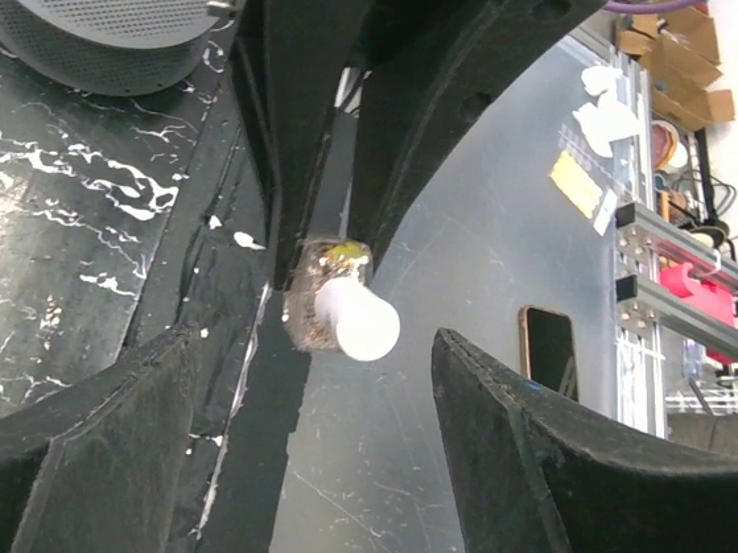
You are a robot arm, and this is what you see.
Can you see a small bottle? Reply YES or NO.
YES
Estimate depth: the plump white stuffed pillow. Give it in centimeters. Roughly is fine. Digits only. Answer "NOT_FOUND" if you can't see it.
NOT_FOUND
